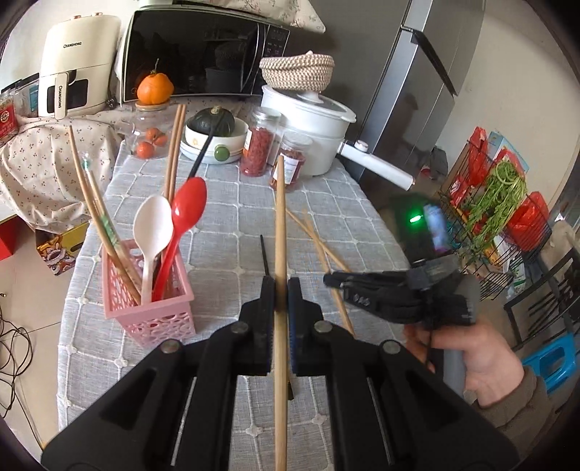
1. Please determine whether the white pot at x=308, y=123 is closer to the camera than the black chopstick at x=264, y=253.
nope
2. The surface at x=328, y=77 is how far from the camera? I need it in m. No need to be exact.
0.41
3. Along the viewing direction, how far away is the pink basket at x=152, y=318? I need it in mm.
154
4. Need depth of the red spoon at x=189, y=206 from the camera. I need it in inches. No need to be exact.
6
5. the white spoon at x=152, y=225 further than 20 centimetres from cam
nope
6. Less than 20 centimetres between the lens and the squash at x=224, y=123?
nope
